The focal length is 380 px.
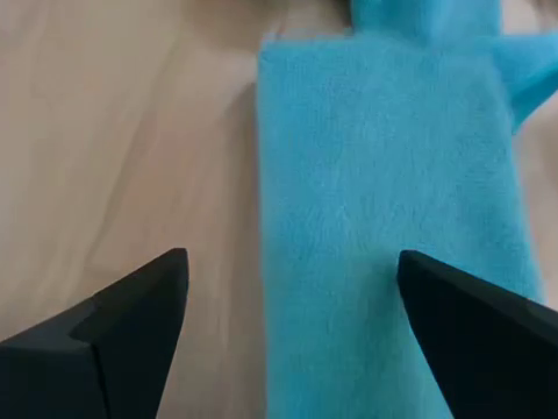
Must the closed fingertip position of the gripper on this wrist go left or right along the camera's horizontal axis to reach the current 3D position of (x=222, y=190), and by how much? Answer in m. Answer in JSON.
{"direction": "left", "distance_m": 0.023}

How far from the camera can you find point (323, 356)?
0.358 feet

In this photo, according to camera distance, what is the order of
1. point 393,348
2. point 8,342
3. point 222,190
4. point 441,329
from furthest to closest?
point 222,190 > point 393,348 > point 441,329 > point 8,342

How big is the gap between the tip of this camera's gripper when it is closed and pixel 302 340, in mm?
20

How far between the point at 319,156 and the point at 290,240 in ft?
0.104

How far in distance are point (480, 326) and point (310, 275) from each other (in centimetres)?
5.2

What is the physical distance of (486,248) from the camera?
12.9 centimetres

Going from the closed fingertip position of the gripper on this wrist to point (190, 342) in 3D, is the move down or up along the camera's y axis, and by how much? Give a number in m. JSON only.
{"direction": "down", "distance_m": 0.020}

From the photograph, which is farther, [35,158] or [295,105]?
[295,105]

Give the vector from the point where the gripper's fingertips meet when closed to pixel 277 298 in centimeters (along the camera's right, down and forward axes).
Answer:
(-0.3, 0.8, 0.5)

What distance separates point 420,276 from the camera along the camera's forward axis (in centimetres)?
9.5

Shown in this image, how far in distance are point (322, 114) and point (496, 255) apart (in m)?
0.075

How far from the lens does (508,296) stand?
0.077 m

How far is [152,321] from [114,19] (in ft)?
0.383

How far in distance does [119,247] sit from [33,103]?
0.053 meters

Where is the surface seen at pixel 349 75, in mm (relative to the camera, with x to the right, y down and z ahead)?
(26, -51, 145)

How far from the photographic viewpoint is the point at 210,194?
131mm

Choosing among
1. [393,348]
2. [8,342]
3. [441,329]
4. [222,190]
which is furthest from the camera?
[222,190]

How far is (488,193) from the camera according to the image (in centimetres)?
13.7

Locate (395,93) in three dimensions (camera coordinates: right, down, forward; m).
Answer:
(0.044, -0.044, 0.147)

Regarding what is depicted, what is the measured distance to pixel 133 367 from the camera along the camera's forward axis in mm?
77

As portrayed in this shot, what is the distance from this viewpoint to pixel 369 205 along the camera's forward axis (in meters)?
0.127

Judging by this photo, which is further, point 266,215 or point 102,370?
point 266,215

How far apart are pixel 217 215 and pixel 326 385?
0.062 meters

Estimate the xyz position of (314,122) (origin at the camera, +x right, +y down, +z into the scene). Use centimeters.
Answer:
(1.2, -3.1, 13.6)

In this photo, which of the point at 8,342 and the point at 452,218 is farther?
the point at 452,218

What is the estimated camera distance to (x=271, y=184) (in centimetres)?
12.7
